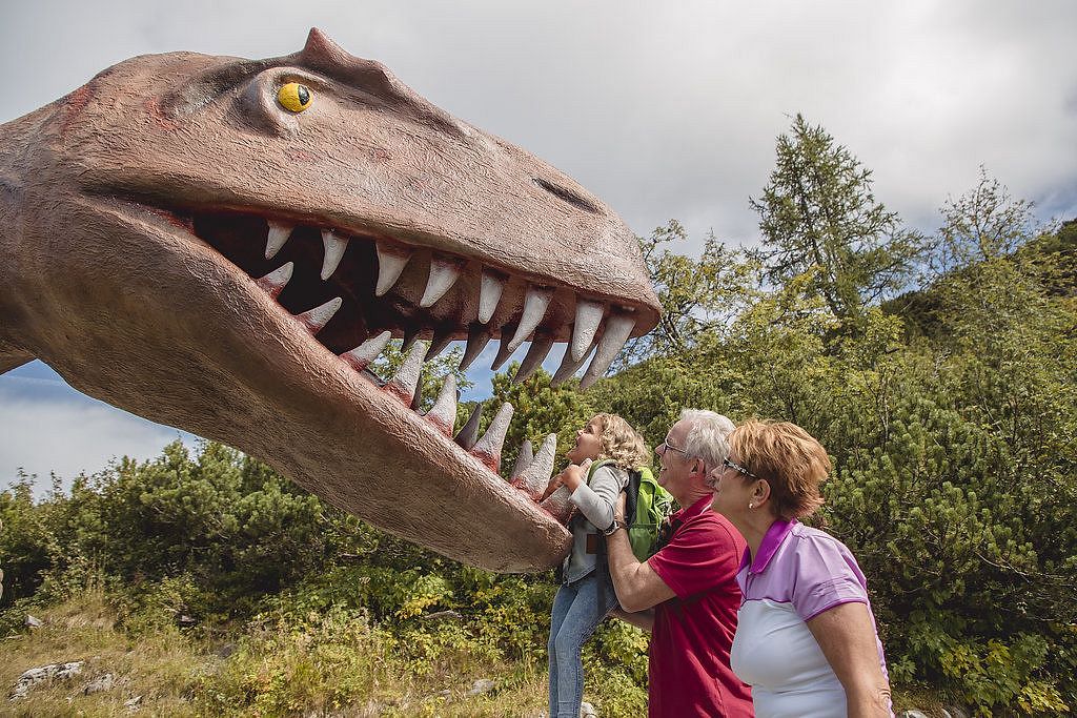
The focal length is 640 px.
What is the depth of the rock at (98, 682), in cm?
643.8
